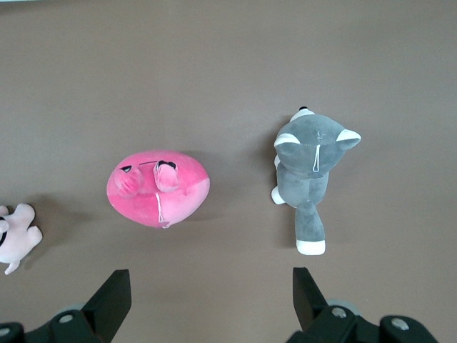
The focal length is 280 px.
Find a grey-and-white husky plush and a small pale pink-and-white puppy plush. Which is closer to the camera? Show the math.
Grey-and-white husky plush: at (310, 161), depth ≈ 45.7 cm
Small pale pink-and-white puppy plush: at (14, 239), depth ≈ 55.1 cm
Depths: 45.7 < 55.1
Answer: grey-and-white husky plush
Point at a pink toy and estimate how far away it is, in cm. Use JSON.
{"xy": [158, 189], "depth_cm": 44.2}
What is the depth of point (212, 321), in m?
0.631
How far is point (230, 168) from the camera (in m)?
0.604
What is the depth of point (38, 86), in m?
0.589
